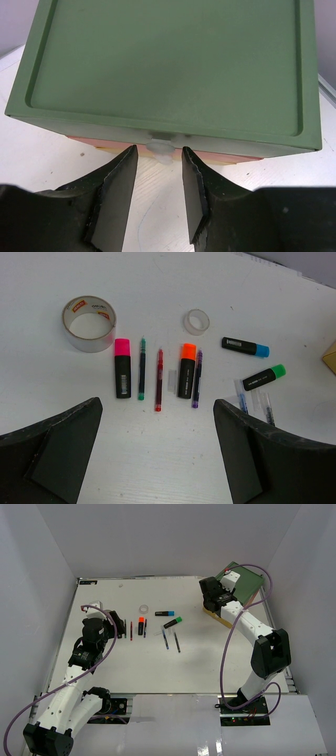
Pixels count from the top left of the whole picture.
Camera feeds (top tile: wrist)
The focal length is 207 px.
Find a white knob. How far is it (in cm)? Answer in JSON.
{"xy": [162, 148], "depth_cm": 15.2}
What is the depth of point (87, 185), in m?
0.079
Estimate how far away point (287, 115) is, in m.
0.117
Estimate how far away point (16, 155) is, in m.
0.333
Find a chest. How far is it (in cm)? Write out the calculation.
Position in the image: (168, 63)
Opposite edges: (14, 81), (317, 81)
Apparent span = 317 - 14 = 303 px
True span ≈ 18.3 cm
Depth = focal length * true span / apparent span = 207 * 18.3 / 303 = 12.5 cm
